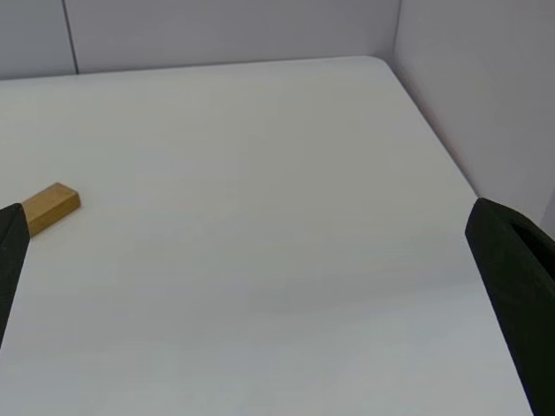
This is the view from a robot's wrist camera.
Find the difference in distance from the camera, pixel (41, 117) versus pixel (484, 93).
Answer:
Approximately 107 mm
Estimate depth: pixel (255, 25).
Answer:
Approximately 664 mm
What distance is there between pixel (5, 383) and pixel (41, 117)?
Answer:
Approximately 356 mm
From this vantage point, how far off is pixel (404, 205)?
Answer:
Approximately 474 mm
distance pixel (292, 356) and pixel (205, 384)
Answer:
Approximately 56 mm
I'd like the distance from the camera to pixel (292, 356).
Answer:
Approximately 344 mm
Estimate depth: pixel (205, 384).
Answer:
Approximately 324 mm
